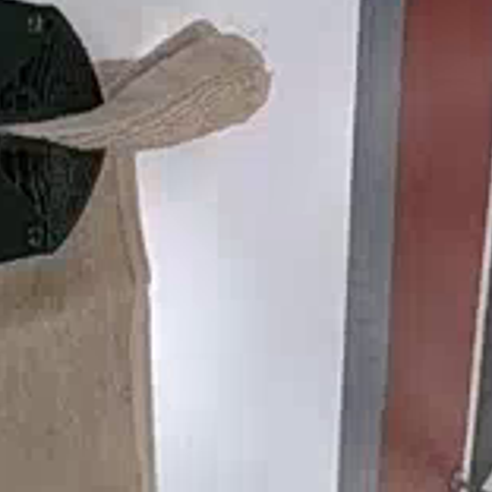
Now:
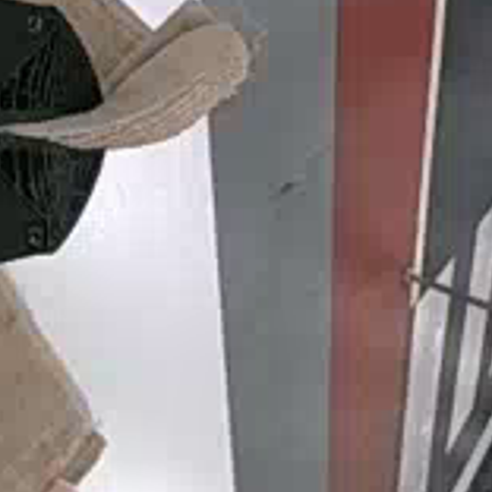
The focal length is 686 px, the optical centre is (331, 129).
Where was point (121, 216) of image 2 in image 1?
out of view
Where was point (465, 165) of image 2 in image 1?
out of view
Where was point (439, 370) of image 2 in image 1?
out of view
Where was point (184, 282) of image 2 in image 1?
out of view
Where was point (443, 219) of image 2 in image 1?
out of view
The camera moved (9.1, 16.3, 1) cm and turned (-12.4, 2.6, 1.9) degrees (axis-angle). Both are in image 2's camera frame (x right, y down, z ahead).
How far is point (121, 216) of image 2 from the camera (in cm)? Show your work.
Same point in image 1: out of view, so can't triangulate
Depth by eye ≈ 51.6 cm
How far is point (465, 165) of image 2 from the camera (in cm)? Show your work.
Same point in image 1: out of view, so can't triangulate
Depth by eye ≈ 403.2 cm
